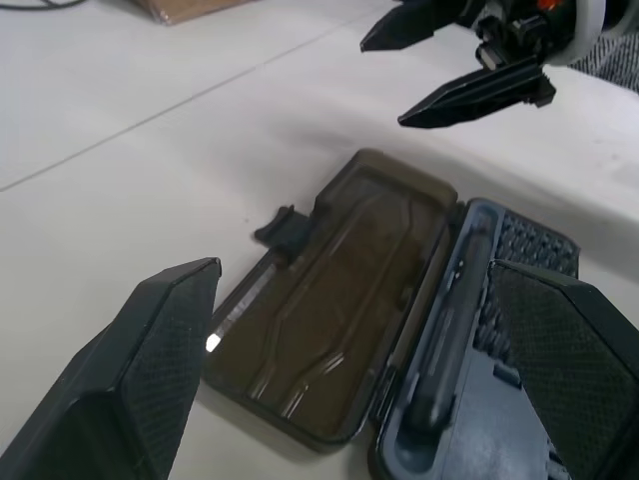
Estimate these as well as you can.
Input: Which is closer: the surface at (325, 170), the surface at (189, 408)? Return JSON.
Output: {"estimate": "surface at (189, 408)"}
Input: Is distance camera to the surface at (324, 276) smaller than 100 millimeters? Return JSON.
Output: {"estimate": false}
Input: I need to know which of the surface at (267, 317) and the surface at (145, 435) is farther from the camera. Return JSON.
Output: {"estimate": "surface at (267, 317)"}
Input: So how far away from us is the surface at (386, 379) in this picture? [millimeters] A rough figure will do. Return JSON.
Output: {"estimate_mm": 174}
